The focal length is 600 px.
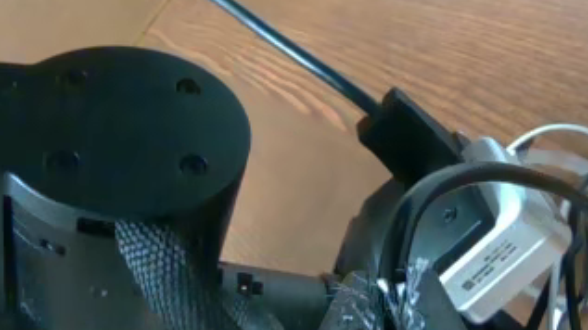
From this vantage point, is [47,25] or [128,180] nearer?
[128,180]

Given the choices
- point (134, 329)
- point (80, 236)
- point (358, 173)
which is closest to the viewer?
point (80, 236)

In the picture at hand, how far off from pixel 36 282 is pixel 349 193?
0.371m

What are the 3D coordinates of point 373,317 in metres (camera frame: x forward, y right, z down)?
(0.080, 0.011, 0.020)

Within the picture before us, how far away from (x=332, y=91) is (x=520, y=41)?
0.629 feet

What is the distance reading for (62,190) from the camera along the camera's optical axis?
5.16 inches

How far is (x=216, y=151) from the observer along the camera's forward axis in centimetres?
15.1

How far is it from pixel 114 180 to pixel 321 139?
1.405ft

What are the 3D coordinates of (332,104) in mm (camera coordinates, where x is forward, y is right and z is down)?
(570, 38, -58)

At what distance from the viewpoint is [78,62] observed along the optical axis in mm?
161

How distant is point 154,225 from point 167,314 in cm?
3.6

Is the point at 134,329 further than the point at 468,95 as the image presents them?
No

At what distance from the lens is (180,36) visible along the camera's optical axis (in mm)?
852

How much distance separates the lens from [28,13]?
34.22 inches

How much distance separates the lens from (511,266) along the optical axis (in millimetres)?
182

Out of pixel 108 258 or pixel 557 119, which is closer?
pixel 108 258

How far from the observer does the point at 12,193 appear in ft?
0.439

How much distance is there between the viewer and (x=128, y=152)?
5.63 inches

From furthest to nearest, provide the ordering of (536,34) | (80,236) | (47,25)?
(47,25) → (536,34) → (80,236)

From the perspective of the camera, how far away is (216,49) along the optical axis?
77.0cm

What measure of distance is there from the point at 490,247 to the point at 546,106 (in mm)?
275

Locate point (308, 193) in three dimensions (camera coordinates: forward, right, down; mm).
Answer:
(539, 15, 24)

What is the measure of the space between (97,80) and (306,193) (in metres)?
0.391
